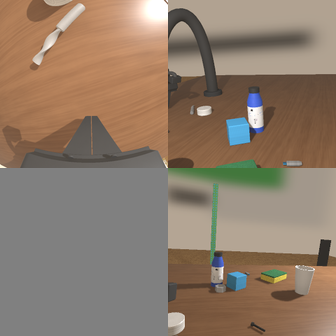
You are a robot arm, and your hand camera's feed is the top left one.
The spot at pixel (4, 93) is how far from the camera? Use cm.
13.0cm
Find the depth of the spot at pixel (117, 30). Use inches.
3.9in
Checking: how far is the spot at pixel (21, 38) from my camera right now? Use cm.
10.5cm
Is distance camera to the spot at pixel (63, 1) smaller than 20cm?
Yes
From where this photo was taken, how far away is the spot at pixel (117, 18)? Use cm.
9.4cm
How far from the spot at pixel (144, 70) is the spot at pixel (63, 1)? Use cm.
14.2cm
